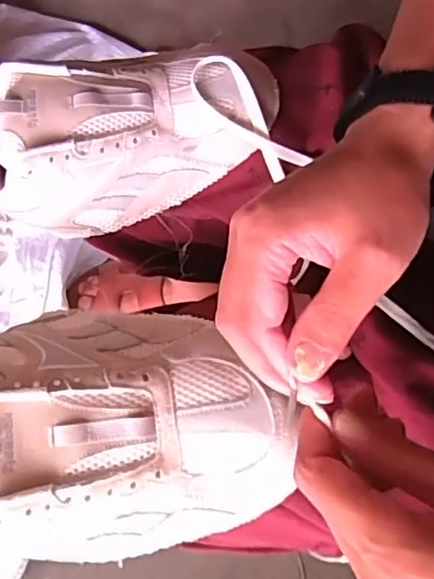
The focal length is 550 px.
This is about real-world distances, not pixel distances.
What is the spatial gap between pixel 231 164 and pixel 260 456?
0.624ft

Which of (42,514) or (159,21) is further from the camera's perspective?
(159,21)

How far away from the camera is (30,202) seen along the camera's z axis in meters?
0.387

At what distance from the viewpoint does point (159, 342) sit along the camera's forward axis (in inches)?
14.81

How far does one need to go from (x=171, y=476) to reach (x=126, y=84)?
0.254 metres

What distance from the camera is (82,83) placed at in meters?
0.369

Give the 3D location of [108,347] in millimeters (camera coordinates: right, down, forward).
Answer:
(-73, 34, 374)

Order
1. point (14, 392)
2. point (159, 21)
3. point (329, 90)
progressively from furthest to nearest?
1. point (159, 21)
2. point (329, 90)
3. point (14, 392)

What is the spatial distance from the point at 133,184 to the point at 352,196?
18.4 centimetres

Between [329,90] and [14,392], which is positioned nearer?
[14,392]

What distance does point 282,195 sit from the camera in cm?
27.0

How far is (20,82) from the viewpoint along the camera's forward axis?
0.363 meters

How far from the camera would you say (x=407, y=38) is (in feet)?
0.991

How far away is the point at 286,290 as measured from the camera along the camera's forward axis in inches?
10.61

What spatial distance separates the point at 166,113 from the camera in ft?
1.256

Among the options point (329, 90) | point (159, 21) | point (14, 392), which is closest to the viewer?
point (14, 392)

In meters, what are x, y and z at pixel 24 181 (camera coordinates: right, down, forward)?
(-0.134, -0.075, 0.363)

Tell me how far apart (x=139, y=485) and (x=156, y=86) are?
25.6 centimetres

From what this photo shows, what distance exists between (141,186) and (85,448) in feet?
0.578

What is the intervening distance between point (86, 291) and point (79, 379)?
1.538ft

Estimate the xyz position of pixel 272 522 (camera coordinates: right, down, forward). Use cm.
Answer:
(2.6, 12.8, 37.9)

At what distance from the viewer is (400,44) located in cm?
30.3
